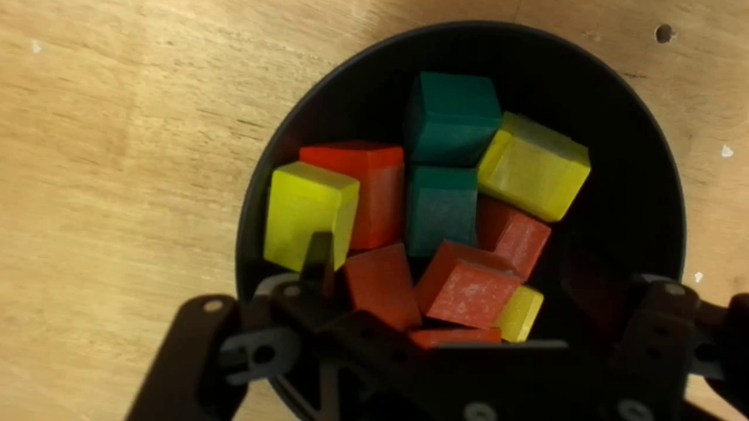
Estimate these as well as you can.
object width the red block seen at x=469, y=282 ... 34 millimetres.
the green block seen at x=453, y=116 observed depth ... 169 millimetres.
